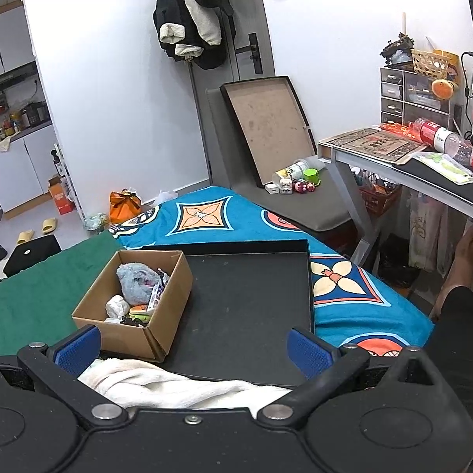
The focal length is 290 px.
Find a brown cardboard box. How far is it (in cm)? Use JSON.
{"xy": [123, 336], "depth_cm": 42.7}
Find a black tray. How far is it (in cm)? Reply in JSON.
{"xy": [244, 304], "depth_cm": 53.1}
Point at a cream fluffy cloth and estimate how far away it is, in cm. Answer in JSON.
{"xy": [169, 384], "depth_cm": 38.5}
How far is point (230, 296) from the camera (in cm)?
55.8
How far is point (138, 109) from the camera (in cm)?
157.0
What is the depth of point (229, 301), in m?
0.546
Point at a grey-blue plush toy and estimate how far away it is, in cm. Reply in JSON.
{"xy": [136, 282], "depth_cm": 53.6}
